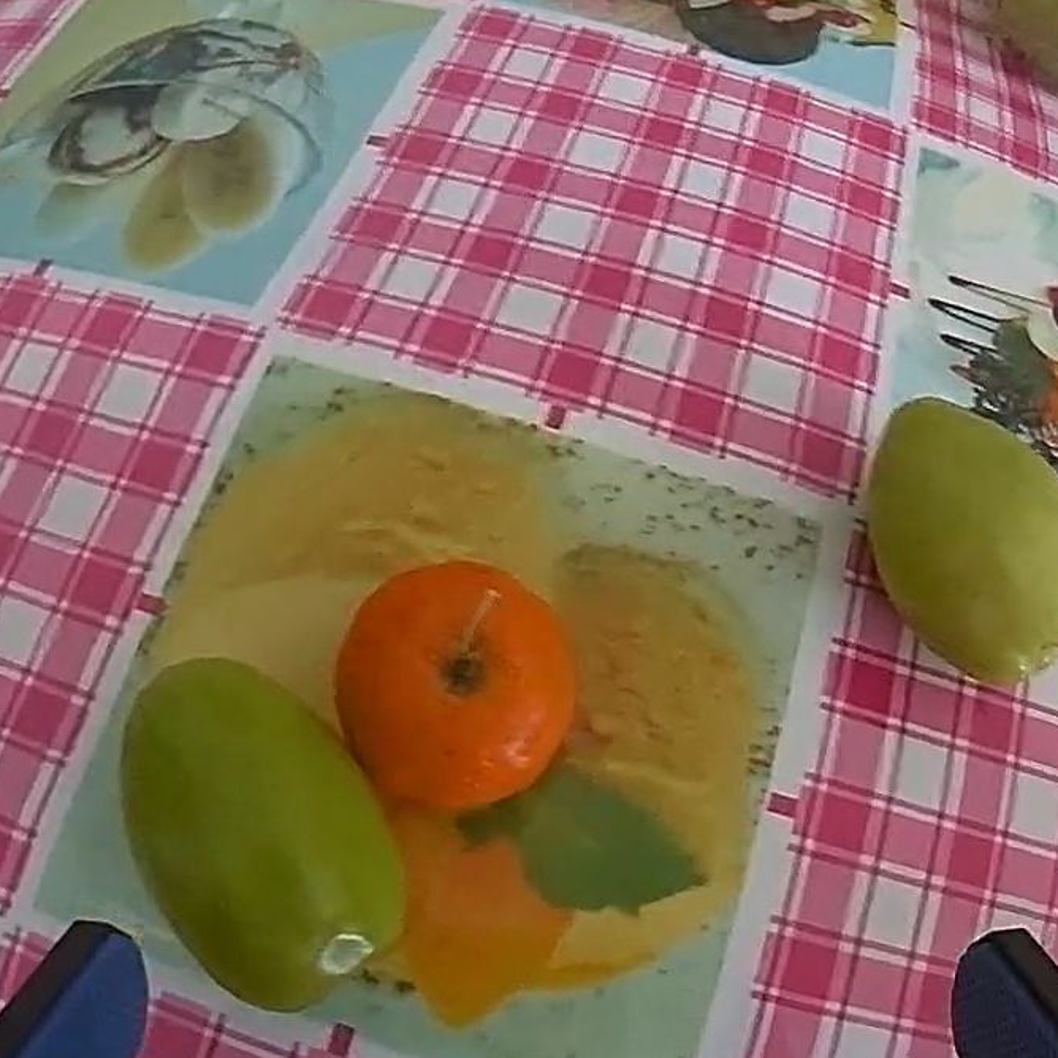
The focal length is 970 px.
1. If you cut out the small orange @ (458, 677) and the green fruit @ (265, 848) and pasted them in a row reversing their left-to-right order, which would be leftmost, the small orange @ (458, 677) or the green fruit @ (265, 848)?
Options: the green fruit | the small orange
the small orange
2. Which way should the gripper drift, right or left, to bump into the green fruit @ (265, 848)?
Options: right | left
left
